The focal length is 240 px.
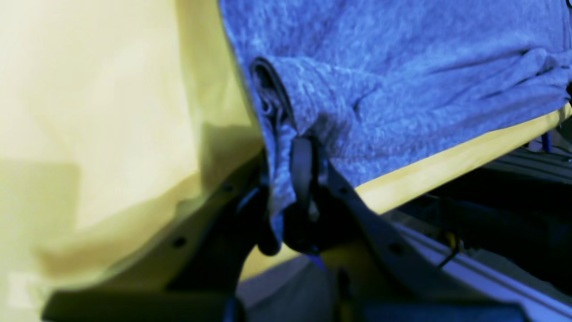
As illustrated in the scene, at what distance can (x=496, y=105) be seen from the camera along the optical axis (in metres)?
0.217

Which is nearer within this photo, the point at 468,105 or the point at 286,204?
the point at 286,204

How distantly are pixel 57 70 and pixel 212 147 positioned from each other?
0.057 metres

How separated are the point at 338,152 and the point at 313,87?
0.041 metres

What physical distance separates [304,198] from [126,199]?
7.3cm

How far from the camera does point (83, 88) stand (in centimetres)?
8.3

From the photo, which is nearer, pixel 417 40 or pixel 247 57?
pixel 247 57

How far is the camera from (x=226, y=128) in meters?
0.112

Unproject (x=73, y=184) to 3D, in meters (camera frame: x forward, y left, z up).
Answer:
(0.089, 0.081, -0.008)

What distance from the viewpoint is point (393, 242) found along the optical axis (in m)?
0.065

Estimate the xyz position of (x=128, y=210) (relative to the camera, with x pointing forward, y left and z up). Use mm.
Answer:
(101, 68, -20)

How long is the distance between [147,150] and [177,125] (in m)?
0.015

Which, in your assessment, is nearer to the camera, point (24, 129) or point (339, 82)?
point (24, 129)

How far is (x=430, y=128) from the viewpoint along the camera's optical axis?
0.575 ft

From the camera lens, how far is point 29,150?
0.080 metres

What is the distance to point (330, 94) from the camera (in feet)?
0.399

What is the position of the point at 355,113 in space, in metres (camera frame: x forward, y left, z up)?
(0.141, -0.038, 0.029)

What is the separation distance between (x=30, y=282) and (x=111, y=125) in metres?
0.069

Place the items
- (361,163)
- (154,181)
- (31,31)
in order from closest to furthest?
(31,31)
(154,181)
(361,163)

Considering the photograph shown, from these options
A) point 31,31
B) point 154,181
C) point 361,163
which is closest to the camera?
point 31,31

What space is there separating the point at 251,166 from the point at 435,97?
15.6 centimetres

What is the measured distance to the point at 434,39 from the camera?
0.170 metres

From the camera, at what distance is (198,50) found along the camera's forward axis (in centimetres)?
9.8
